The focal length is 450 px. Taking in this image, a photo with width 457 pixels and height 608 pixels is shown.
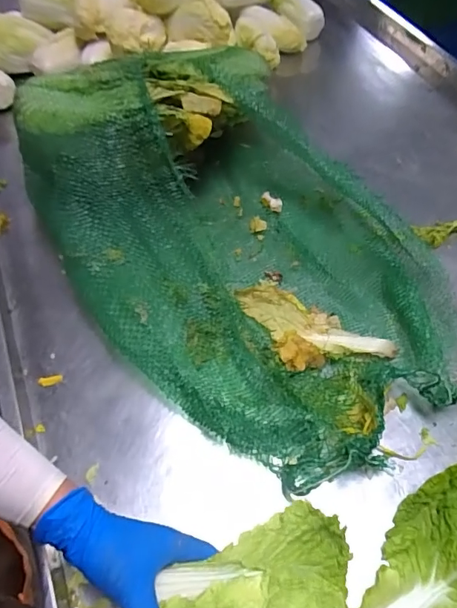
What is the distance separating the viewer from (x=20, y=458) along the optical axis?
39.6 cm

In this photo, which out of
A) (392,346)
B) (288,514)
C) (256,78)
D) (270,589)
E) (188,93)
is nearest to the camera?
(270,589)

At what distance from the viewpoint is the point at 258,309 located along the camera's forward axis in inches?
28.49

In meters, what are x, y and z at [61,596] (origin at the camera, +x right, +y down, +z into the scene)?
(-0.183, 0.327, 0.515)

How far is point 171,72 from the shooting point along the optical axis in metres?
0.753

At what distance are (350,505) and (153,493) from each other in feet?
0.825

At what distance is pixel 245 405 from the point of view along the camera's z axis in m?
0.577

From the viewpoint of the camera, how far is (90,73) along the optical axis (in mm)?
750

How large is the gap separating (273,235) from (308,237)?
0.210 feet

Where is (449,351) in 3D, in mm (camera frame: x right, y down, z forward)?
(334, 71, 662)

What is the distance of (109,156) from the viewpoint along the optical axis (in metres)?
0.697

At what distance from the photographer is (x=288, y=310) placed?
0.720m

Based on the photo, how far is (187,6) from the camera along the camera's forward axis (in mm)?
983

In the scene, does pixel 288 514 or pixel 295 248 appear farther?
pixel 295 248

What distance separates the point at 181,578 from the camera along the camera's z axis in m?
0.394

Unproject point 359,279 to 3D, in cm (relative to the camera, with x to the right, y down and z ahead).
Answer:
(21.4, -4.0, 72.3)

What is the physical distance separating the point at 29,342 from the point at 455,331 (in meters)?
0.649

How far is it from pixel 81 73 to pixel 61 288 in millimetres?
352

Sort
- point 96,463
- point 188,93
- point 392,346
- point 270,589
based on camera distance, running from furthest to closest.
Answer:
point 188,93 → point 392,346 → point 96,463 → point 270,589

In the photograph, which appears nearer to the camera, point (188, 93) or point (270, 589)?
point (270, 589)

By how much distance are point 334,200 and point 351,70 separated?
0.483 m

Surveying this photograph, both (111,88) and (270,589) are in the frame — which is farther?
(111,88)

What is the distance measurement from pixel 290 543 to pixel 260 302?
363mm
